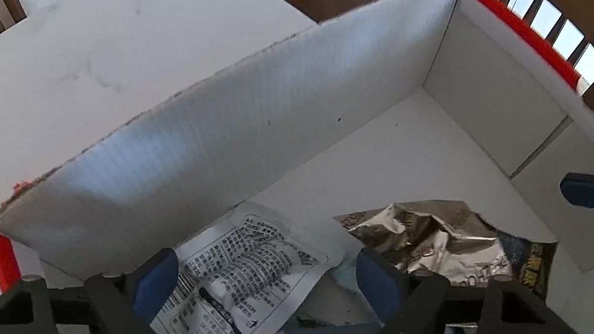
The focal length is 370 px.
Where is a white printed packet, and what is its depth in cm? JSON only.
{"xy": [242, 281], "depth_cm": 16.9}
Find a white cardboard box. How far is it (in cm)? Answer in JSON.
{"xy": [271, 114], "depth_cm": 17.6}
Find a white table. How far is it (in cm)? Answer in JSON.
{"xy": [26, 75], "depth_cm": 29.7}
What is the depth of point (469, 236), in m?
0.148
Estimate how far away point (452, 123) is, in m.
0.252
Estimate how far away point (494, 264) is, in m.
0.147
